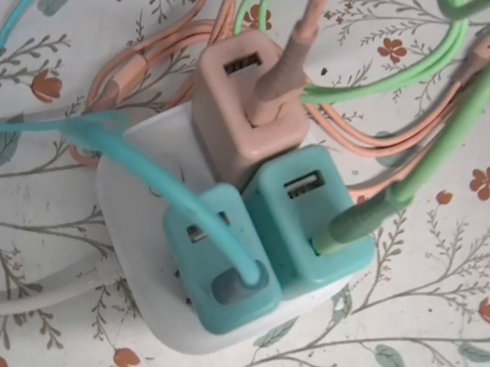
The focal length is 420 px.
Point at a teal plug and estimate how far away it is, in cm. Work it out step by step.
Position in the image: (297, 196)
Edge pixels: (280, 156), (333, 282)
Span in the image = sqrt((333 - 280)^2 + (282 - 156)^2) = 137 px
Real span: about 4.0 cm
Depth = focal length * real span / span in the image = 420 * 4.0 / 137 = 12.3 cm
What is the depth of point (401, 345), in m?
0.200
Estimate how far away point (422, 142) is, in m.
0.219
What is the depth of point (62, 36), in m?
0.224
